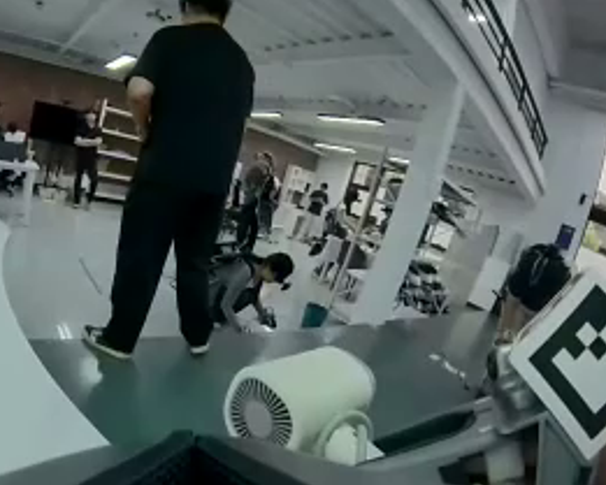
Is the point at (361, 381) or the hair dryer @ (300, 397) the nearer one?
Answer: hair dryer @ (300, 397)
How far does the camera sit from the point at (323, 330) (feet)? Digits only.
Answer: 10.1
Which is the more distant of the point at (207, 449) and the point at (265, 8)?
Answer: point at (265, 8)
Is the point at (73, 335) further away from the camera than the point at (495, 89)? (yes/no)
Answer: no
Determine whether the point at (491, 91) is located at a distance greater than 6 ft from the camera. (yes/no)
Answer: yes
